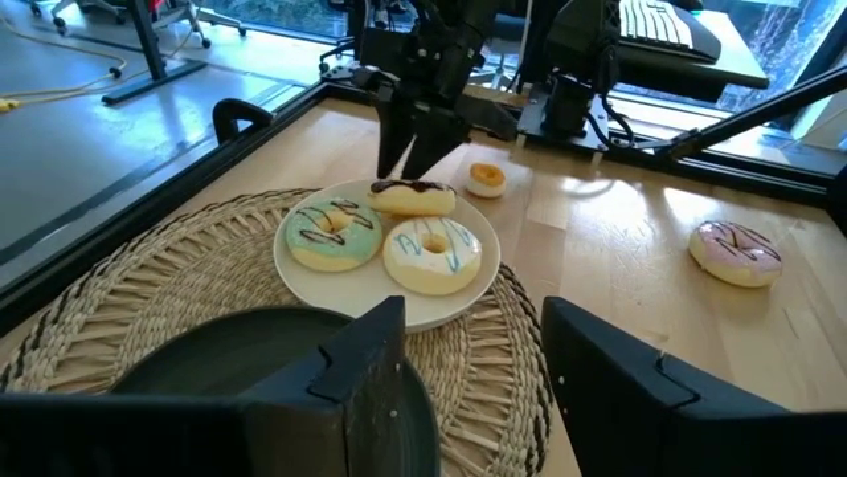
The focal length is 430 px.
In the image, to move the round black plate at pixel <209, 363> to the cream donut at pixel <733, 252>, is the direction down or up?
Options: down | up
up
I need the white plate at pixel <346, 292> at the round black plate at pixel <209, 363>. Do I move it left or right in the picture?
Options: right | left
left
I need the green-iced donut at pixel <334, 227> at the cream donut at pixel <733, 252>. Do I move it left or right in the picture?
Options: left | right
right
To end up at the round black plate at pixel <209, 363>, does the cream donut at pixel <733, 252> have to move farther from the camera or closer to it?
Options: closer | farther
closer
